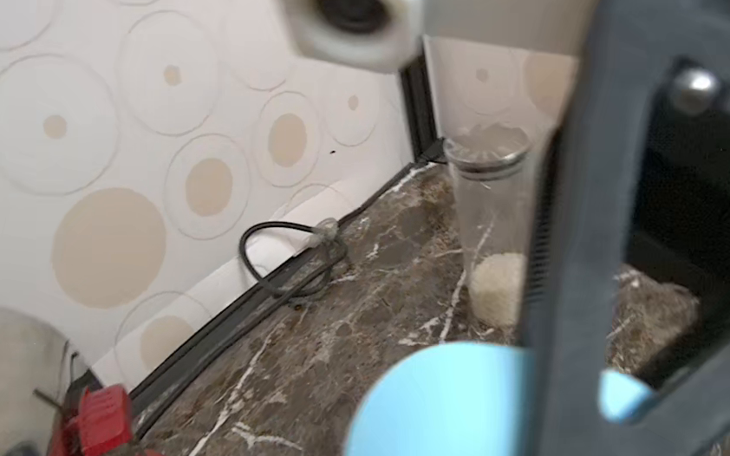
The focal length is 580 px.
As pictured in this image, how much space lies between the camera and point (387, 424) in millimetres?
95

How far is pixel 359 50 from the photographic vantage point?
0.145m

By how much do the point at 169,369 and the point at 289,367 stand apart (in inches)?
4.56

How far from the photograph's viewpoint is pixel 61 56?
507mm

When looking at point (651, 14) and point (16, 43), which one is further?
point (16, 43)

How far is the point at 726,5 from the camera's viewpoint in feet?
0.277

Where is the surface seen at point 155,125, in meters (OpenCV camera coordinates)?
(-0.188, -0.088, 0.579)

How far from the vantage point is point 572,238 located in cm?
8.6

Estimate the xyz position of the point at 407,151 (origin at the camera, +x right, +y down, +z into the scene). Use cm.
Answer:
(6.8, -10.2, 84.1)

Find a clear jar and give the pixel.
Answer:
(487, 241)

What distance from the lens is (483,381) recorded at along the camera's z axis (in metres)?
0.094

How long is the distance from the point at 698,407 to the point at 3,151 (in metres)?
0.525

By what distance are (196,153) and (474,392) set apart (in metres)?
0.562

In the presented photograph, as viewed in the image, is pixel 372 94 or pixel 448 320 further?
pixel 372 94

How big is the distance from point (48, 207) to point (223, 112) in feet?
0.606

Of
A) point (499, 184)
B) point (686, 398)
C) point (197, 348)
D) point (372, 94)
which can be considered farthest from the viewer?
point (372, 94)

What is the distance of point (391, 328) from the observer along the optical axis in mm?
534

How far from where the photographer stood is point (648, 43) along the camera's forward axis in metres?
0.086
